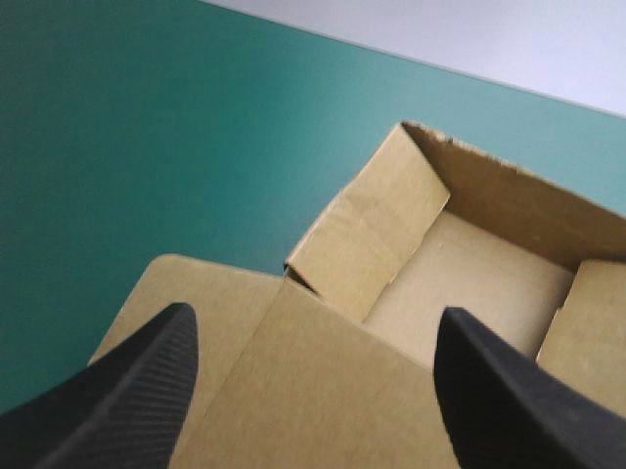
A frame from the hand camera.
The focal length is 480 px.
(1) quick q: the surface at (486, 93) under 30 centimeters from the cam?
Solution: No
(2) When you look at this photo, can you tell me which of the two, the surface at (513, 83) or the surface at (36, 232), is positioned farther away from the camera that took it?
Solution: The surface at (513, 83)
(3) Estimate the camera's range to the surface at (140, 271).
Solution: Around 49.5 centimeters
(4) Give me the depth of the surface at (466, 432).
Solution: Around 10.2 centimeters
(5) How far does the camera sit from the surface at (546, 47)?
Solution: Around 64.8 centimeters
